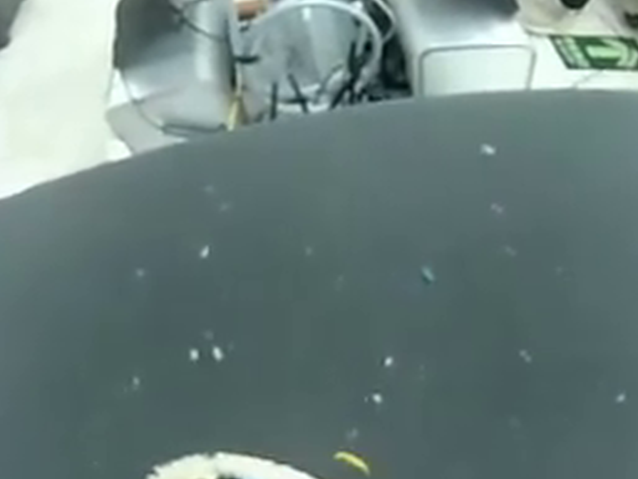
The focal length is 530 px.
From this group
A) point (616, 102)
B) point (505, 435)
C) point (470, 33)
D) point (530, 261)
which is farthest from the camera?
point (470, 33)

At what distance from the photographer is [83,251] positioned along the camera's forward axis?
8.83 inches

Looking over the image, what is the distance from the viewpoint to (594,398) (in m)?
0.160

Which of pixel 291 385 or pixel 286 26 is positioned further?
pixel 286 26

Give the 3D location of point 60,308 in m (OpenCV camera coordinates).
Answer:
(-0.114, 0.027, 0.212)

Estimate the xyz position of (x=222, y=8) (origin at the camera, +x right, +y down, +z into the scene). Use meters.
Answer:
(-0.179, -0.478, 0.985)

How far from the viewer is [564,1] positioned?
4.206 feet

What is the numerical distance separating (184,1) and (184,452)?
105.7 cm

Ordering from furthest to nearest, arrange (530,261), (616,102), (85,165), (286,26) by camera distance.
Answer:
(85,165), (286,26), (616,102), (530,261)

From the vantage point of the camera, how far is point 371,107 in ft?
0.768

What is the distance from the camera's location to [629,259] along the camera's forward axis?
0.182 meters

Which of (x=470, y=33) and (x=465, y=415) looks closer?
(x=465, y=415)

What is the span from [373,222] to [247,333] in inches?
2.56

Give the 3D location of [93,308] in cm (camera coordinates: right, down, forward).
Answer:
(-9.6, 2.7, 20.9)

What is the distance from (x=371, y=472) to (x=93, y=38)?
177.5 cm

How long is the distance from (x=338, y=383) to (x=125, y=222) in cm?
12.1

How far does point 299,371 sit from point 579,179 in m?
0.140

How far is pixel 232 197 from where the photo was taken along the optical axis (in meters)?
0.222

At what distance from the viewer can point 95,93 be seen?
1411 mm

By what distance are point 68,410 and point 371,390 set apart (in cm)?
12.3

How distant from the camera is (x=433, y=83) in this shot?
3.016 ft

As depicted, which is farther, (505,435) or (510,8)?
(510,8)

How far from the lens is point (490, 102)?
0.227 meters
